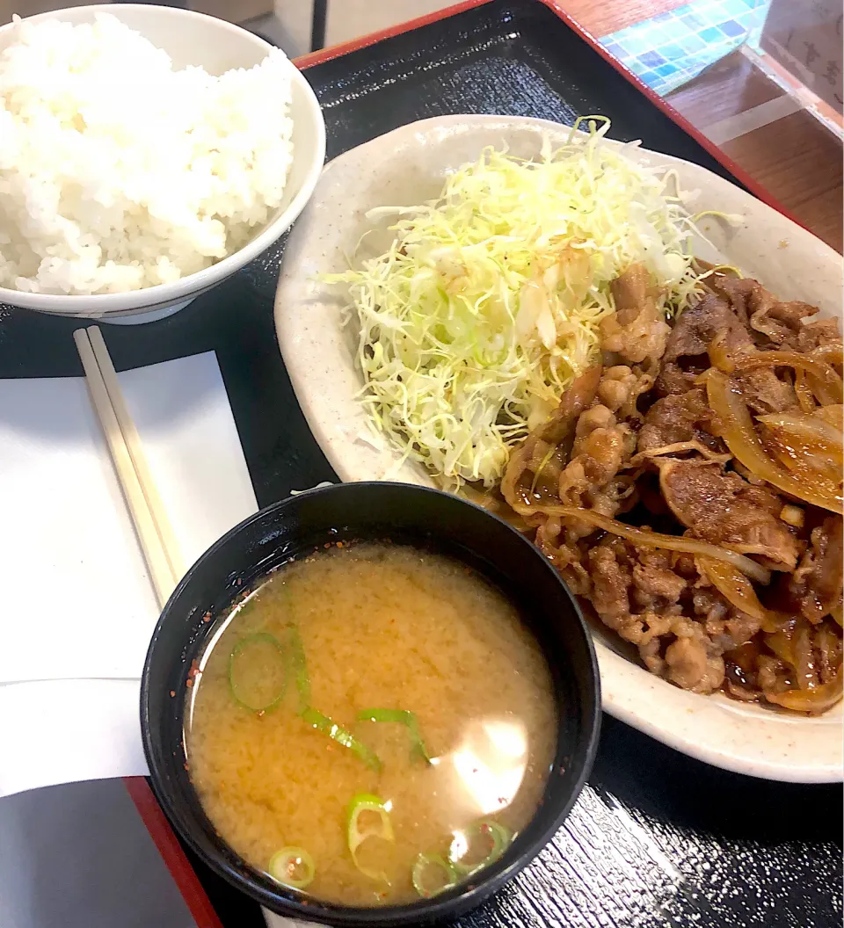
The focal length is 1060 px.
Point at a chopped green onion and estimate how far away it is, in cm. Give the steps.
Pixel: (367, 830)
Opposite edges: (366, 793), (368, 876)
Apparent span = sqrt((368 - 366)^2 + (876 - 793)^2) = 83 px
Physical span ≈ 1.9 cm
Distance from the camera = focal length * physical span / apparent span = 1060 * 1.9 / 83 = 24.3 cm
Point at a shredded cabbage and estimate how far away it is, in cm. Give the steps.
Pixel: (505, 295)
Opposite edges: (374, 429), (636, 164)
Apparent span = sqrt((636 - 374)^2 + (429 - 164)^2) = 373 px
Physical span ≈ 12.0 cm
Distance from the camera = focal length * physical span / apparent span = 1060 * 12.0 / 373 = 34.1 cm
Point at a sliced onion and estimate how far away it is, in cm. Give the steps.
Pixel: (654, 539)
Opposite edges: (516, 504), (768, 572)
Apparent span = sqrt((768 - 516)^2 + (572 - 504)^2) = 261 px
Physical span ≈ 7.0 cm
Distance from the camera = focal length * physical span / apparent span = 1060 * 7.0 / 261 = 28.4 cm
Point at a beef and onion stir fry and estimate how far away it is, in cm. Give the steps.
Pixel: (701, 492)
Opposite edges: (638, 265), (738, 696)
Apparent span = sqrt((738 - 638)^2 + (696 - 265)^2) = 442 px
Physical span ≈ 12.2 cm
Distance from the camera = focal length * physical span / apparent span = 1060 * 12.2 / 442 = 29.3 cm
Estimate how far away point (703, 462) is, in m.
0.29
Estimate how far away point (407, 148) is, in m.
0.37
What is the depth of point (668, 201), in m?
0.37
